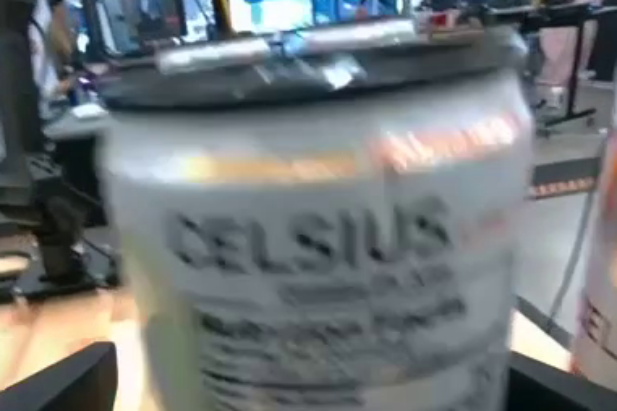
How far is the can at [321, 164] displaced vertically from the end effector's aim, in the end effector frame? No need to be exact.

Up 5 centimeters

